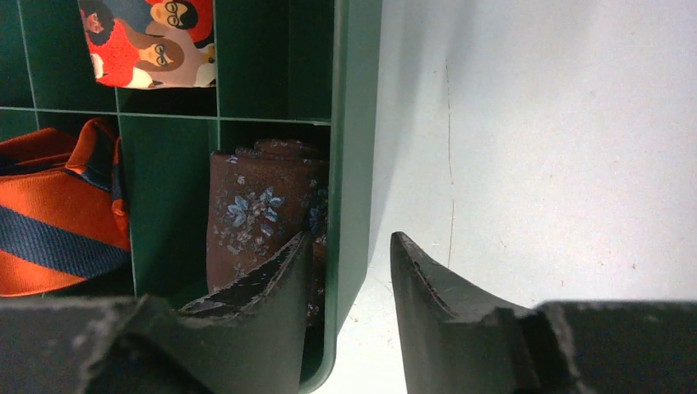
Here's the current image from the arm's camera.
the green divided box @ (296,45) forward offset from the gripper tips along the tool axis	0.12 m
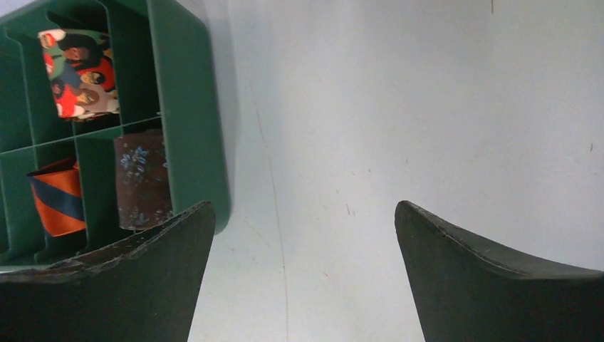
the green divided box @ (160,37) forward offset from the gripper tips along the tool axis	0.14 m
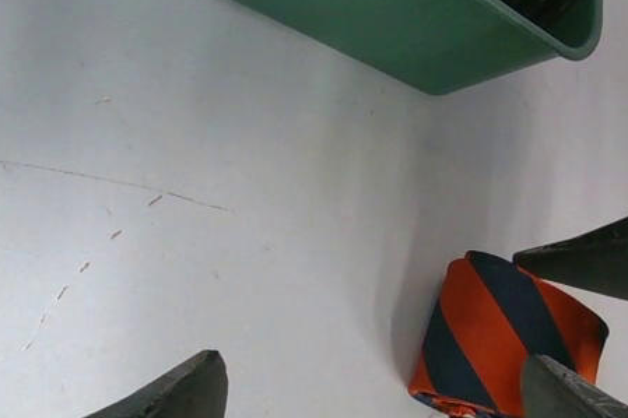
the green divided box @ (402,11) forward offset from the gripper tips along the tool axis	0.15 m
